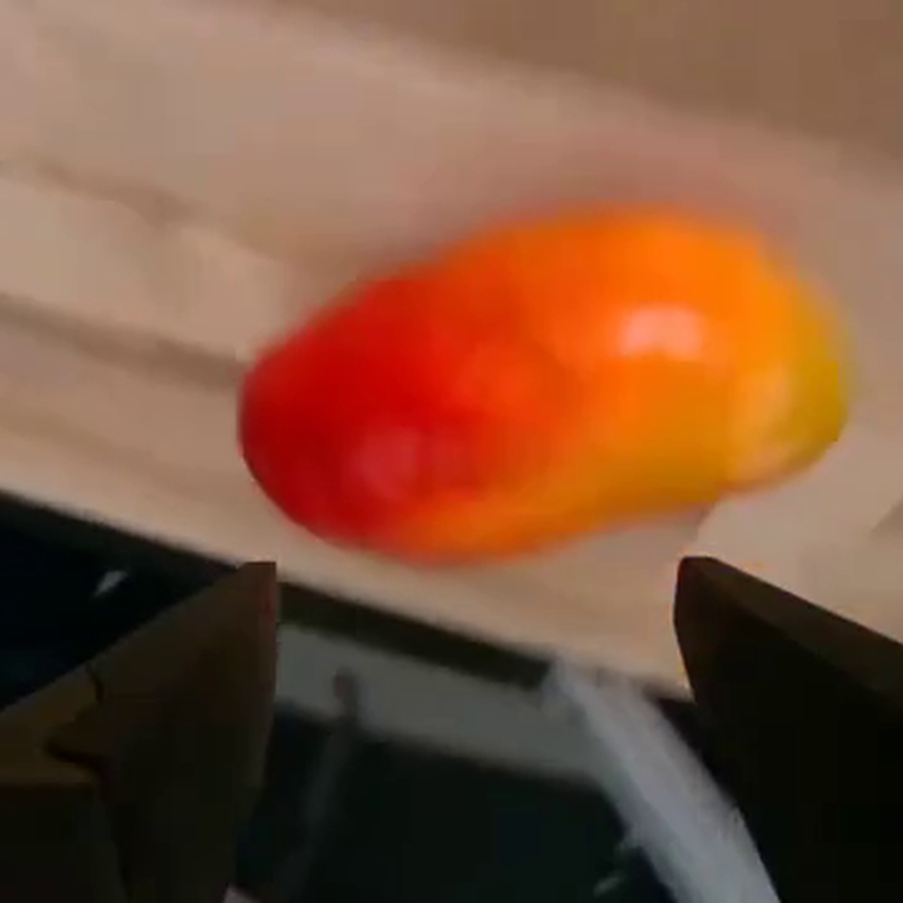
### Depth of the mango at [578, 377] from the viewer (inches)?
The depth is 5.4 in.

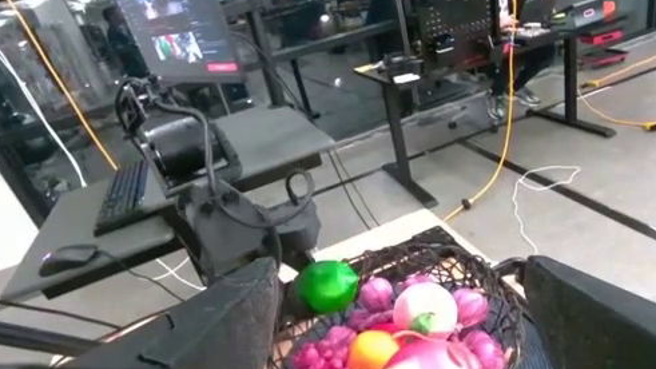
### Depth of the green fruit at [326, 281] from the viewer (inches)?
The depth is 21.0 in.

